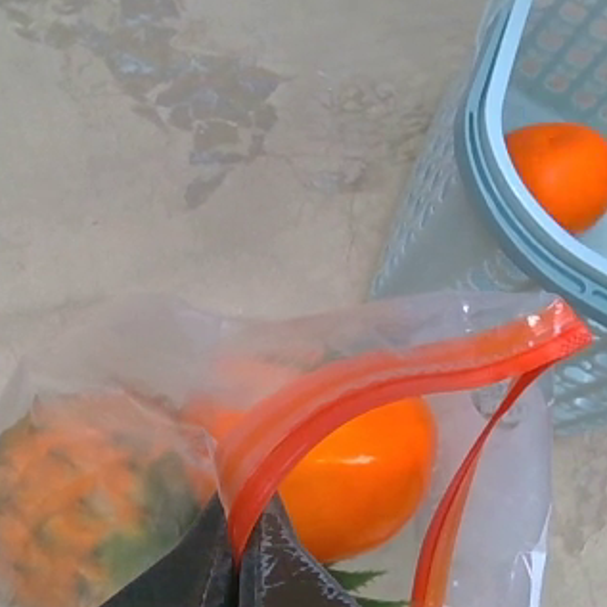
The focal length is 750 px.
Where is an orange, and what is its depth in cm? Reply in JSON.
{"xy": [565, 161], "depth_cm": 41.3}
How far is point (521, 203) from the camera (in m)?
0.256
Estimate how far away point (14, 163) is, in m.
0.396
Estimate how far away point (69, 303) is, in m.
0.380
